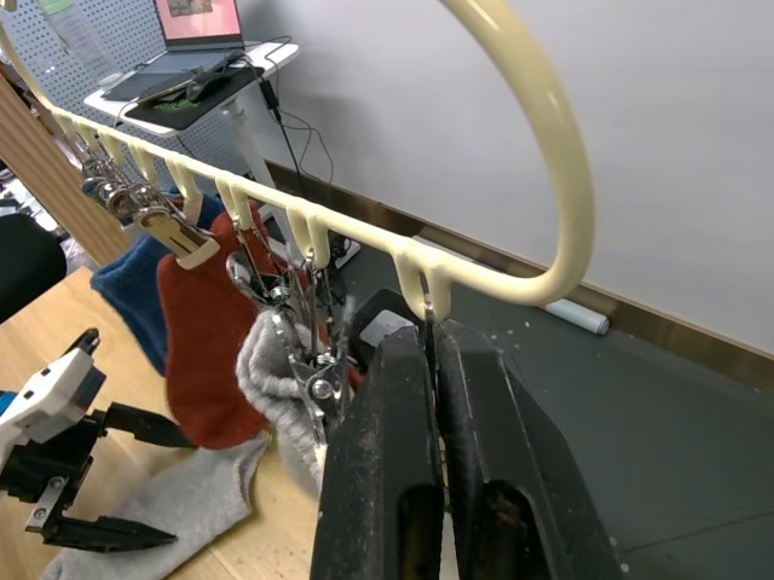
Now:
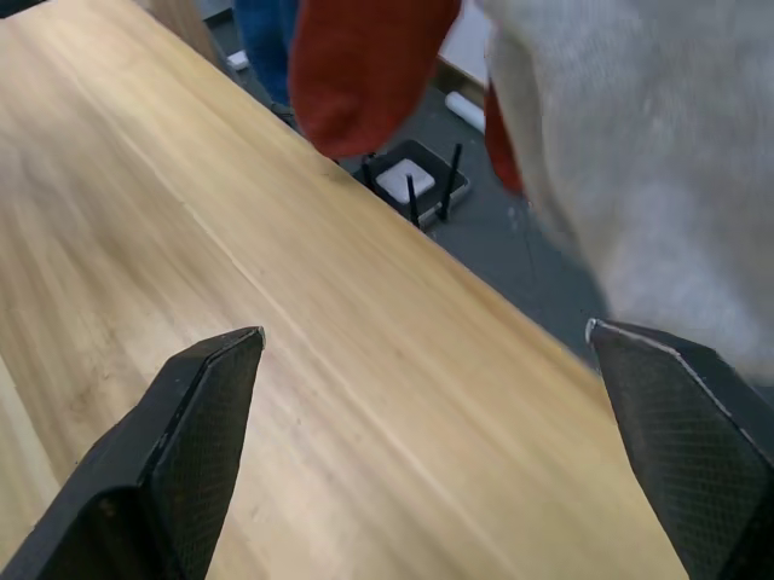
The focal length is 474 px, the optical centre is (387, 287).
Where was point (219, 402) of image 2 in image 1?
on the gripper
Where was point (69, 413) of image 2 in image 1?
out of view
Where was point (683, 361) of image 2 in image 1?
on the gripper
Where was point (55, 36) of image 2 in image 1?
[39, 336]
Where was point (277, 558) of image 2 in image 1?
out of view
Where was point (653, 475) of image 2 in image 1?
on the gripper
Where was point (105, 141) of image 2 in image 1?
hidden
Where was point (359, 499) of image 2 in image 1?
out of view
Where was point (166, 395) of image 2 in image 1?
on the gripper
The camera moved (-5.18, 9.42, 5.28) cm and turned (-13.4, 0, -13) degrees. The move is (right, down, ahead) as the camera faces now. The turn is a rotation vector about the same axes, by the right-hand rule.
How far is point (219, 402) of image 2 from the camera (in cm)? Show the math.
Match in image 1: it moves with the camera, so can't triangulate
Depth by eye ≈ 7.9 cm
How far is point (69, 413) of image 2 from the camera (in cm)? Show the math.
Match in image 1: out of view, so can't triangulate
Depth by eye ≈ 25.5 cm
